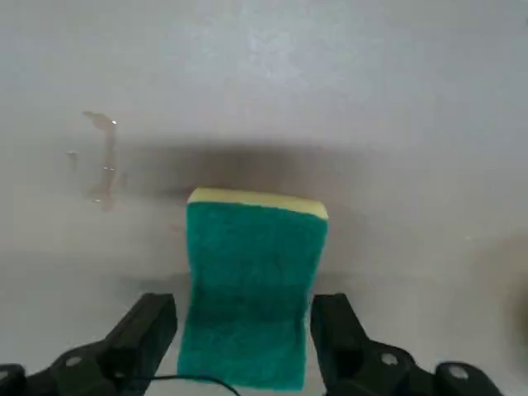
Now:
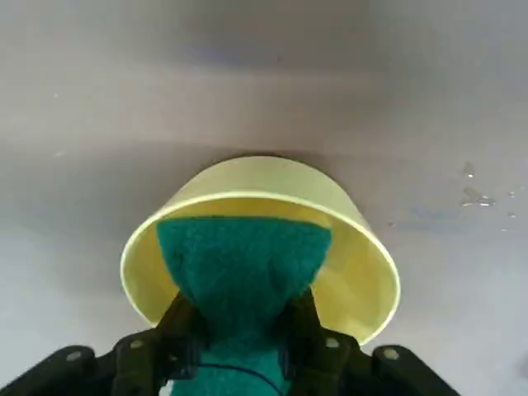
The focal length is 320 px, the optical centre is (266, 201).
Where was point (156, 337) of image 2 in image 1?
on the gripper
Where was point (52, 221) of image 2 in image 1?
[424, 304]
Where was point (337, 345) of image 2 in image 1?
on the gripper
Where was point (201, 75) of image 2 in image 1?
out of view
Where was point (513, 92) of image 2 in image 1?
out of view
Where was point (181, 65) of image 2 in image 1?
out of view
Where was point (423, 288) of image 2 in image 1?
out of view
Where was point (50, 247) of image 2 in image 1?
[402, 333]
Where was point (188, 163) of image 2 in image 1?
out of view
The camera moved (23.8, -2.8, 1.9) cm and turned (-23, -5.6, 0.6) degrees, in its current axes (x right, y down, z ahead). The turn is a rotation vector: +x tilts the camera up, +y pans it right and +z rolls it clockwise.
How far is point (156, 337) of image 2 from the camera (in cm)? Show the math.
In image 1: it moves with the camera, so can't triangulate
Depth ≈ 10.4 cm
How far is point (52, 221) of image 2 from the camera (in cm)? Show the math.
In image 1: (424, 304)
Lens distortion: small
With the camera's turn undone = (424, 304) rotated by (23, 5.6, -0.6) degrees = (457, 172)
Parallax in x = 457 − 52 = 405 px
Pixels from centre = 457 − 266 = 191 px
Depth = (focal length × move right − pixels from centre × move ahead) / parallax = (320 × 23.8 − 191 × 1.9) / 405 = (7616 − 362.9) / 405 = 7253.1 / 405 = 17.9 cm
